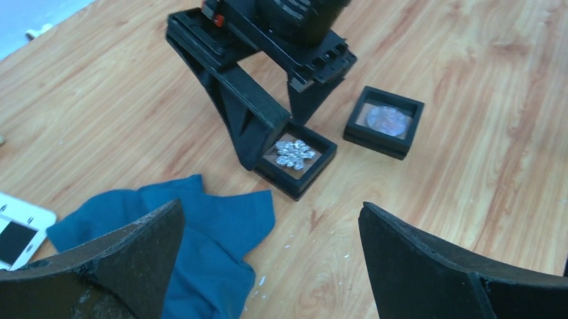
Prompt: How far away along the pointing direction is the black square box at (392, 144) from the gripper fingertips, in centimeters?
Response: 14.0cm.

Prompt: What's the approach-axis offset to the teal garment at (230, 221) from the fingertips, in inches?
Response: 2.6in.

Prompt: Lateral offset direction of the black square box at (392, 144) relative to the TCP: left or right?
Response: Right.

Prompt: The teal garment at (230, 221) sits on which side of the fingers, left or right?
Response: Left.

